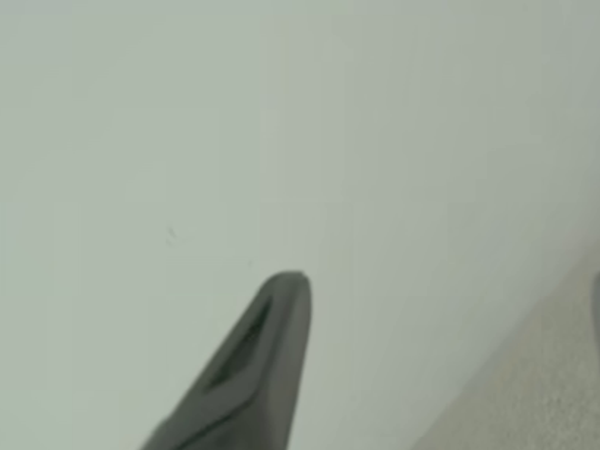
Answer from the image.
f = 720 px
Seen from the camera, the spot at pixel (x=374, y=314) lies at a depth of 69 cm.
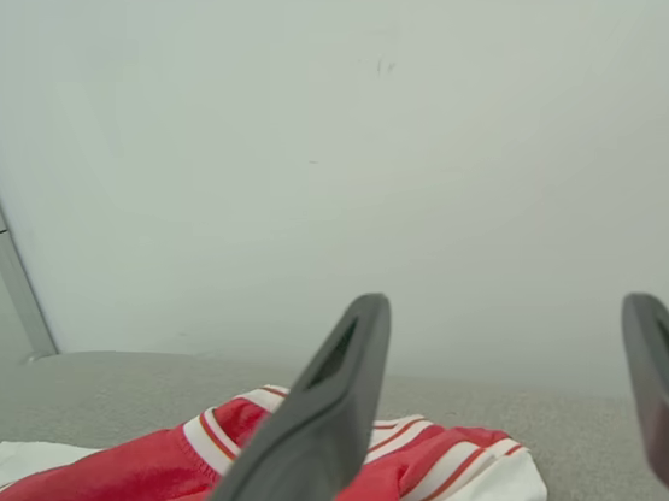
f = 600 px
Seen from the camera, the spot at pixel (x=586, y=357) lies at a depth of 56 cm.
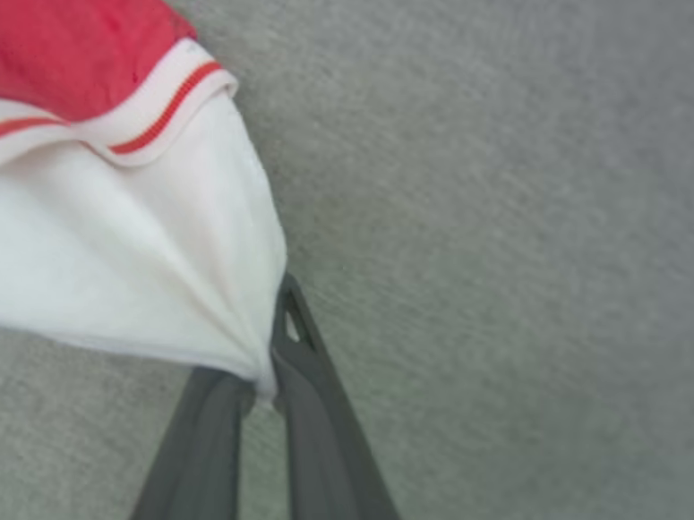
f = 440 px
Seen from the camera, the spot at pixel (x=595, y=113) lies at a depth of 15 cm.
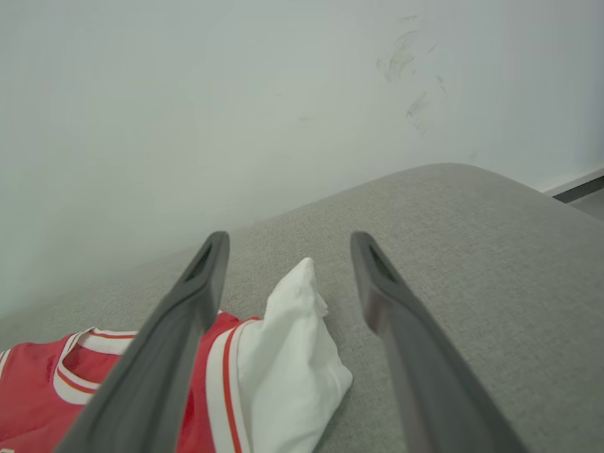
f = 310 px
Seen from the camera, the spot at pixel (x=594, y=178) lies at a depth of 76 cm.
